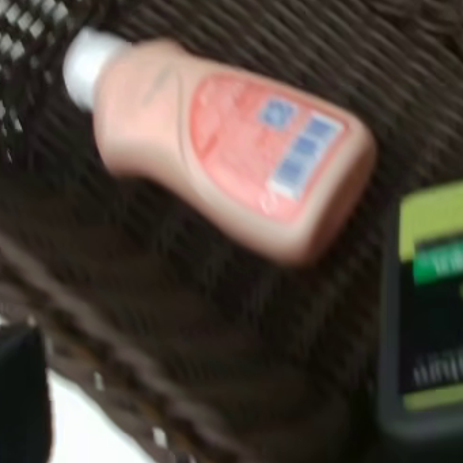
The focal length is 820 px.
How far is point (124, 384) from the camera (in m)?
0.17
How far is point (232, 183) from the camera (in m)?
0.25
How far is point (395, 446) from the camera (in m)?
0.17
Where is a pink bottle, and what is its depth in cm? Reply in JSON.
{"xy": [227, 143], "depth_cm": 25.2}
